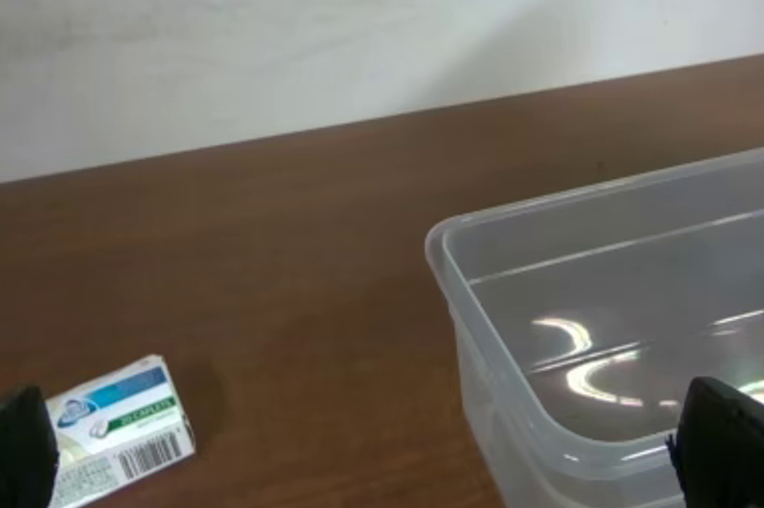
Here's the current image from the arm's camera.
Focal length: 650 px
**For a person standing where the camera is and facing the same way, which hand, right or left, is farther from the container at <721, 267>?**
left

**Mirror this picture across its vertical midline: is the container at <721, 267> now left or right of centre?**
left

